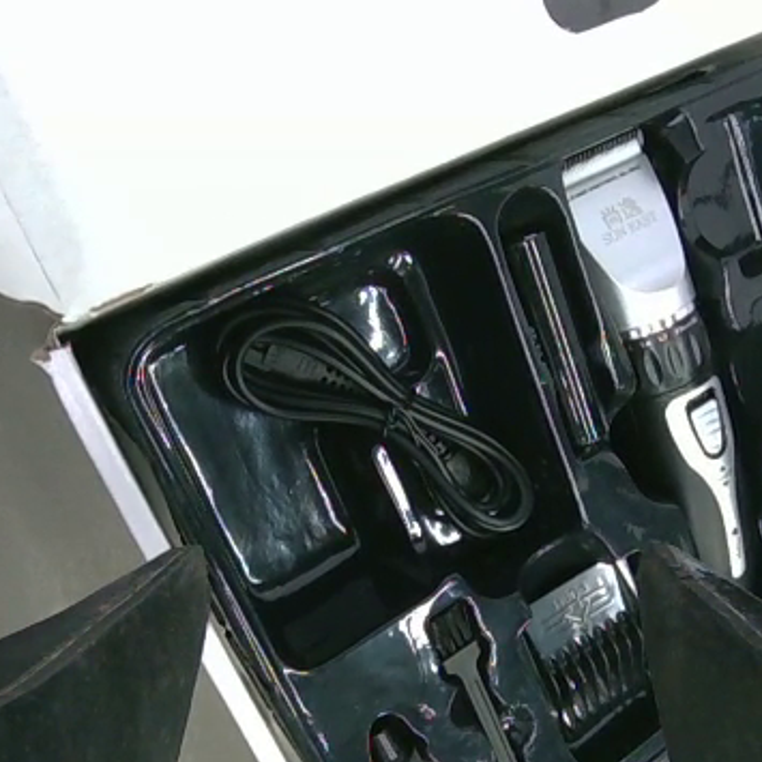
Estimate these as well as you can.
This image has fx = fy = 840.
Q1. How far ahead of the fingertips is the small brush seen at (453, 632), measured along the gripper's pointing direction?
A1. approximately 0.036 meters

Q2. Hey, is the hand aimed at the small brush seen at (453, 632) to within about 0.04 meters? True or false?
A2. false

